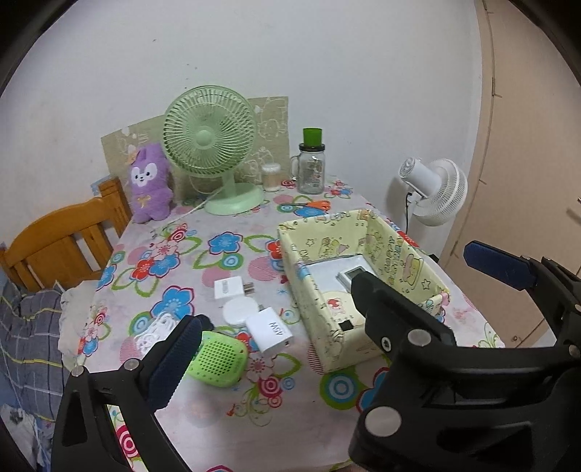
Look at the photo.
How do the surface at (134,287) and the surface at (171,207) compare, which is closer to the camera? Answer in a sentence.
Of the surface at (171,207) and the surface at (134,287), the one nearer the lens is the surface at (134,287).

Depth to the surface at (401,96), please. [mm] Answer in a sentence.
The camera sees the surface at (401,96) at a depth of 617 mm.

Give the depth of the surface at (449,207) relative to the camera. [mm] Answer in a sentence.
The camera sees the surface at (449,207) at a depth of 628 mm.

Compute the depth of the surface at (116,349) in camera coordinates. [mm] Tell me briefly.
The surface at (116,349) is at a depth of 247 mm.

